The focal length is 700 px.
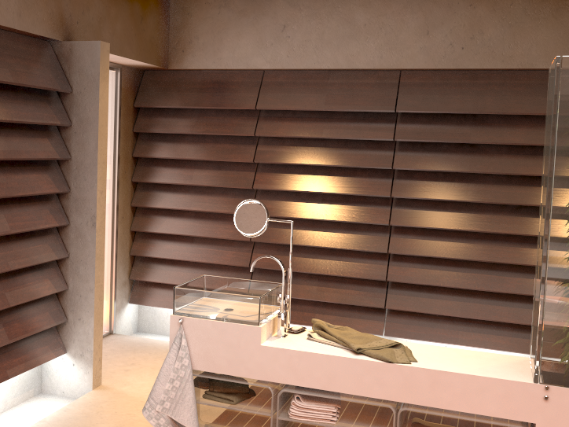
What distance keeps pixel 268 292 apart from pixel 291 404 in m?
0.48

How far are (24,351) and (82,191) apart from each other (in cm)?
93

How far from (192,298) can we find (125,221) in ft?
7.71

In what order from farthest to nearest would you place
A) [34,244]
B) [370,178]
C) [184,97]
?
[184,97]
[370,178]
[34,244]

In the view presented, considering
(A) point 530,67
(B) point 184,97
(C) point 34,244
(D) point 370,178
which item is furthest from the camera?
(B) point 184,97

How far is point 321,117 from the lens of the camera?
4882 millimetres

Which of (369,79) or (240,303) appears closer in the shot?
(240,303)

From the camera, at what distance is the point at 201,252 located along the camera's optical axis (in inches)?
204

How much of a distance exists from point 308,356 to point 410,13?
270 cm

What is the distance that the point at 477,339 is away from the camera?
4.65 metres

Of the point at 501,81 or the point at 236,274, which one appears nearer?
the point at 501,81

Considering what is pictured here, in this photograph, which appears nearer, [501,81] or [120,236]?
[501,81]

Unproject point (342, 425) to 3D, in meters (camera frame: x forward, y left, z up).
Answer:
(2.90, -0.24, -0.87)

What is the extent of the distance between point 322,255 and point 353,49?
144 centimetres

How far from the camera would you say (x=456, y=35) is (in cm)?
458

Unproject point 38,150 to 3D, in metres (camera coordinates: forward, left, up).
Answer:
(3.67, 1.32, 0.34)

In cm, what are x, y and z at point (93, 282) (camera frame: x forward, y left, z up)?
(396, 110, -40)

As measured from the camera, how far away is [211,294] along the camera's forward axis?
3.01 metres

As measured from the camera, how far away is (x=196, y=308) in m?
3.04

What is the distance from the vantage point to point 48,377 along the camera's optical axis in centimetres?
410

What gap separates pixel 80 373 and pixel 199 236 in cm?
146

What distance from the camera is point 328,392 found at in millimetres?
2941

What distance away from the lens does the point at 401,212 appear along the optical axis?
4741mm
